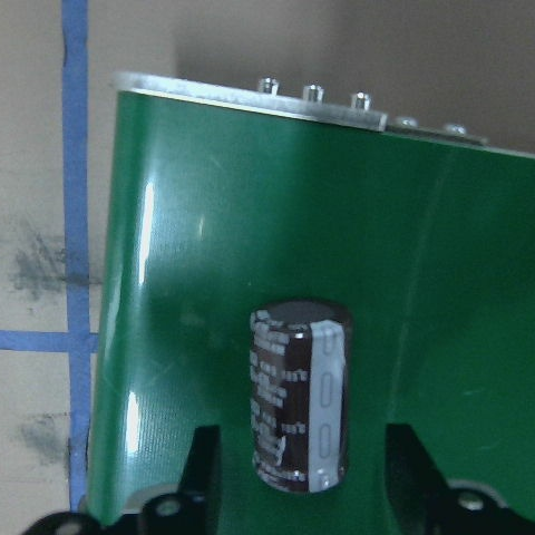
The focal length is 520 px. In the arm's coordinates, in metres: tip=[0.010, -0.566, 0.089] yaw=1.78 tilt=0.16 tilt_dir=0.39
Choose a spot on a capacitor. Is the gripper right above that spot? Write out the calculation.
Capacitor: at (301, 395)
Spot straight below the gripper: (300, 449)
Gap right in the picture: about 0.000 m
Gap up in the picture: about 0.019 m
Picture right, in the arm's axes = (cos(yaw), sin(yaw)) = (cos(1.78), sin(1.78)) = (-0.208, 0.978)
Picture up, in the arm's axes = (-sin(yaw), cos(yaw)) = (-0.978, -0.208)
Move = gap right * picture right + gap up * picture up = 0.000 * (-0.208, 0.978) + 0.019 * (-0.978, -0.208) = (-0.019, -0.004) m
Goal = tip + move = (0.010, -0.566) + (-0.019, -0.004) = (-0.009, -0.570) m
Length of the move = sqrt((-0.019)^2 + (-0.004)^2) = 0.019 m
Lined up (within 0.02 m)? 0.019 < 0.02, so yes
